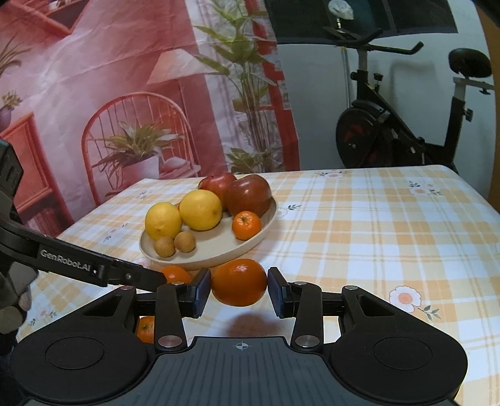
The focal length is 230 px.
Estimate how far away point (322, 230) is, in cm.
27.3
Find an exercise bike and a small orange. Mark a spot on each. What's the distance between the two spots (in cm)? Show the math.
Exercise bike: pixel (374, 137), depth ≈ 103.5 cm
Small orange: pixel (247, 224), depth ≈ 27.2 cm
Difference in the image plane ≈ 82.8 cm
Depth difference = 103.5 − 27.2 = 76.3 cm
Total distance = √(difference in the image plane² + depth difference²) = √(82.8² + 76.3²) = 112.6 cm
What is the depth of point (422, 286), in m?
0.15
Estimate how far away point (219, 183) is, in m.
0.34
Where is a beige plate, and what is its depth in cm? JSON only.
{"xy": [217, 245], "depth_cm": 29.1}
